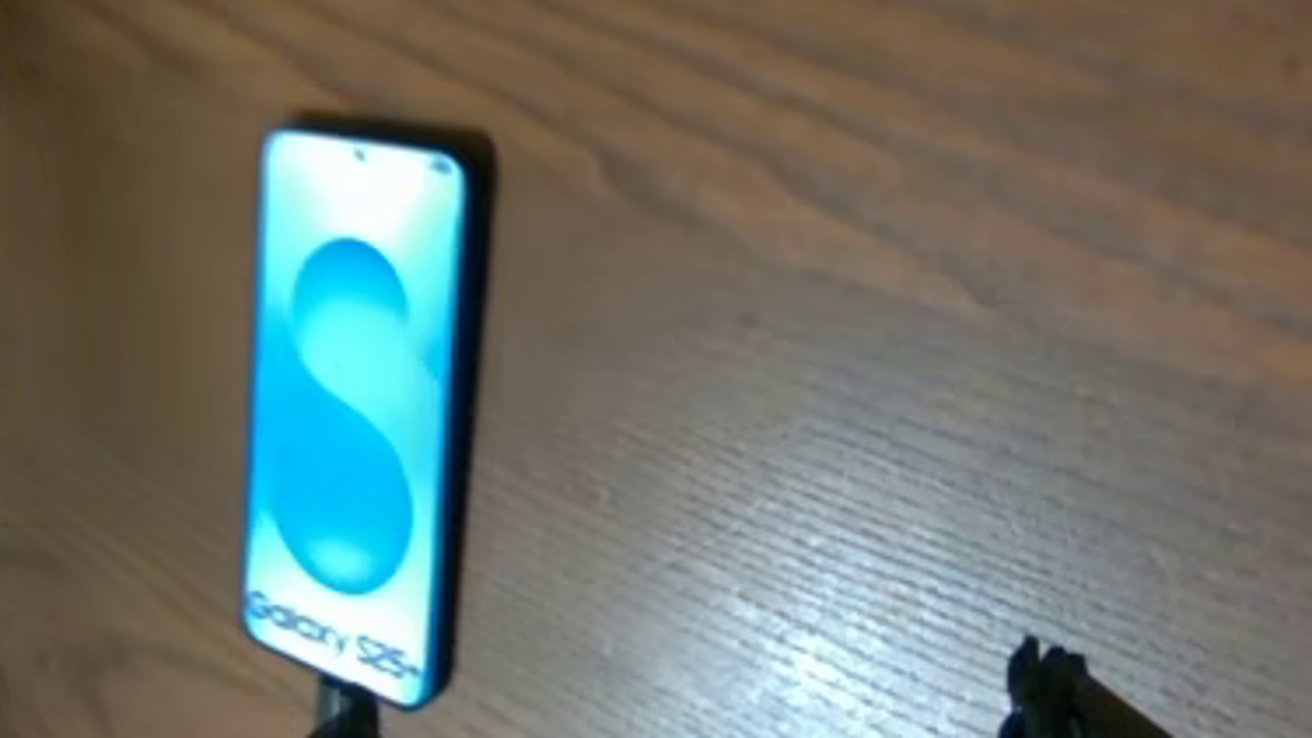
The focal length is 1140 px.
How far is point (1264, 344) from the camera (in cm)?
21.7
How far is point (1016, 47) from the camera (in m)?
0.23
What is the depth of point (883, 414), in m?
0.25
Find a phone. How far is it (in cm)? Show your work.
Position in the image: (376, 187)
Edges: (345, 679), (380, 124)
Size in the image = sqrt((380 - 345)^2 + (679 - 124)^2) = 556 px
Actual size: about 15.7 cm
Depth = focal length * actual size / size in the image = 1140 * 15.7 / 556 = 32.2 cm
